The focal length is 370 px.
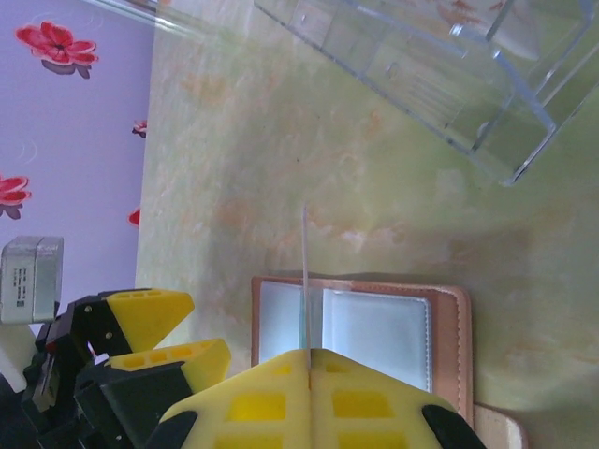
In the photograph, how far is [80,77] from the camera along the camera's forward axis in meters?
0.651

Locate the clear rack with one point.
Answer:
(421, 65)

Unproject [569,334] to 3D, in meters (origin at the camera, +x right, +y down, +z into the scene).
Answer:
(0.079, 0.032, 0.107)

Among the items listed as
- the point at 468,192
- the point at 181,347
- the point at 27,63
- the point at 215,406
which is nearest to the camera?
the point at 215,406

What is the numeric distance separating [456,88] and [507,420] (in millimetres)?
122

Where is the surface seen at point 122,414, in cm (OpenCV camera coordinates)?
(-8.3, 8.8, 16.7)

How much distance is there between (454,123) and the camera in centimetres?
14.4

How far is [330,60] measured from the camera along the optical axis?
0.214m

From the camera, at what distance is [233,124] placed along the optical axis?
326mm

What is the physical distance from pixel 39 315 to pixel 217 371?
3.92 inches

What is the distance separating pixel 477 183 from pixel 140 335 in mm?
264

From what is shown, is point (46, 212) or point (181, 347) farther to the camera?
point (46, 212)

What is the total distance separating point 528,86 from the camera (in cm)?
12.2

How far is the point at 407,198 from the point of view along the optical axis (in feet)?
0.526

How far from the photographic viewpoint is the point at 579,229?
107mm

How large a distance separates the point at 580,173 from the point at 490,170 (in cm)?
2.8

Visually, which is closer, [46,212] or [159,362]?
[159,362]

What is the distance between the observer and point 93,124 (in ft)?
2.164
